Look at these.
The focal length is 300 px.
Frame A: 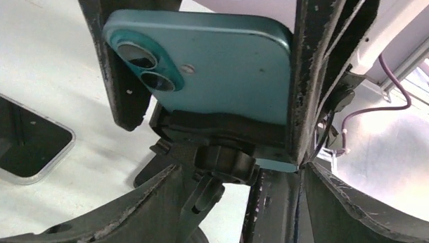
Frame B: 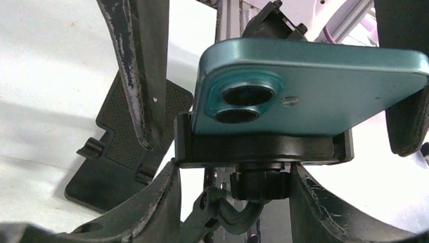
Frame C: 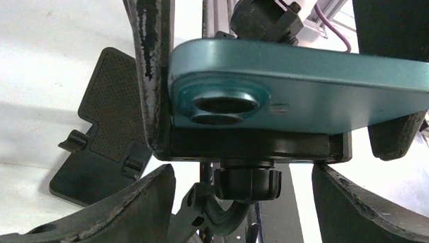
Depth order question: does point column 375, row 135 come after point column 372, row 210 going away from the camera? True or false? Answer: True
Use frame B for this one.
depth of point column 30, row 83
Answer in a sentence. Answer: From the lens, point column 30, row 83 is about 36.1 cm away.
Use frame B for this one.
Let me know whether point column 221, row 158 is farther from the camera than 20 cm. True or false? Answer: False
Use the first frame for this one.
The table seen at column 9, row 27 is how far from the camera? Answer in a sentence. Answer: The table seen at column 9, row 27 has a depth from the camera of 43.4 cm.
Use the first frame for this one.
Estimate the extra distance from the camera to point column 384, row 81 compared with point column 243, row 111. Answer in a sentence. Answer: Along the depth axis, point column 384, row 81 lies beyond point column 243, row 111 by 62.9 cm.
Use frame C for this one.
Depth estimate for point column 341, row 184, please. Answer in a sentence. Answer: Point column 341, row 184 is at a depth of 10.2 cm.
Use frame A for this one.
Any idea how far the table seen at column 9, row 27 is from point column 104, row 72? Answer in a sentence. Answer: A straight line from the table seen at column 9, row 27 to point column 104, row 72 would be 39.4 cm long.
